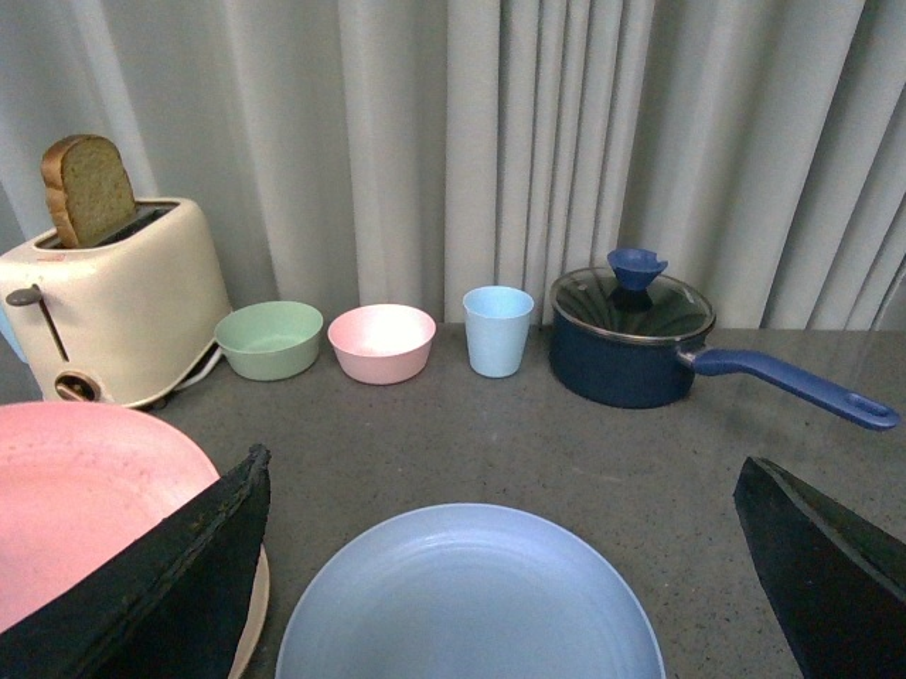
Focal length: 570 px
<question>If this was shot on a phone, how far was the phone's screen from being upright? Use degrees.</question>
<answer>Approx. 30 degrees.</answer>
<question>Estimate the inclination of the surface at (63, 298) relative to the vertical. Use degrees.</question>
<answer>Approx. 5 degrees.</answer>
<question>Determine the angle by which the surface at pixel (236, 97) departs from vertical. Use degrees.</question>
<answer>Approx. 0 degrees.</answer>
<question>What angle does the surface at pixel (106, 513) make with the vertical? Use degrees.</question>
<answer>Approx. 44 degrees.</answer>
